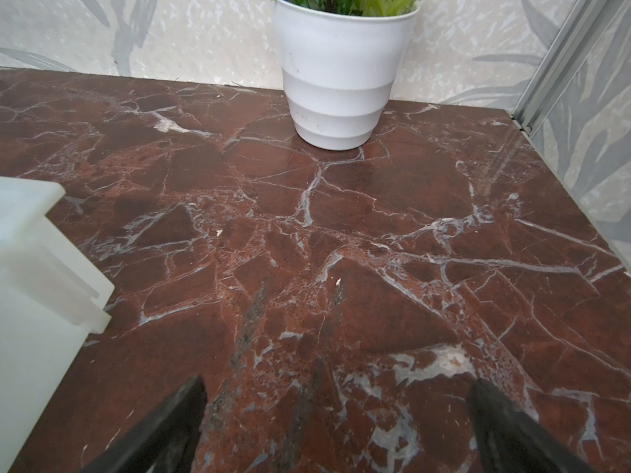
the smooth white bin at column 36, row 291 approach depth from the gripper tips:
3.4 cm
wrist-cam end effector alignment to the smooth white bin at column 36, row 291:
12.8 cm to the left, then 1.6 cm up
